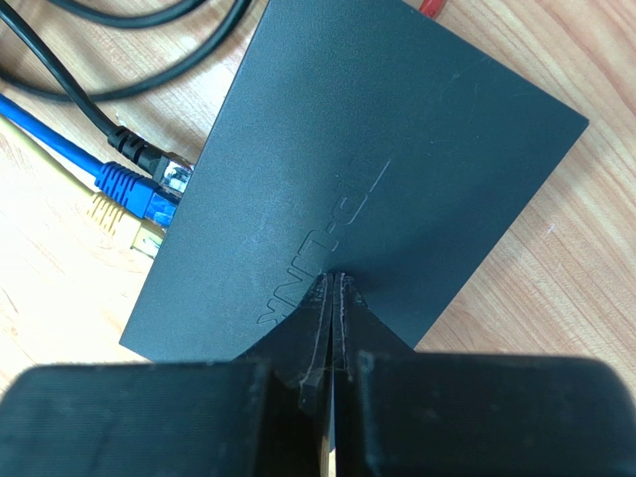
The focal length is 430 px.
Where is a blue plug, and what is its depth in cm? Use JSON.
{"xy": [128, 187], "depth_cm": 16.1}
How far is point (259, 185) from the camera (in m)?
0.137
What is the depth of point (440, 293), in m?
0.145
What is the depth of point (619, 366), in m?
0.173
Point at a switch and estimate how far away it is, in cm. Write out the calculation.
Location: (382, 149)
Opposite edges: (204, 148), (475, 270)
Apparent size = √((475 − 204)² + (270 − 148)²) = 297 px
Actual size ≈ 9.6 cm
Depth = focal length × actual size ÷ apparent size = 430 × 9.6 ÷ 297 = 13.9 cm
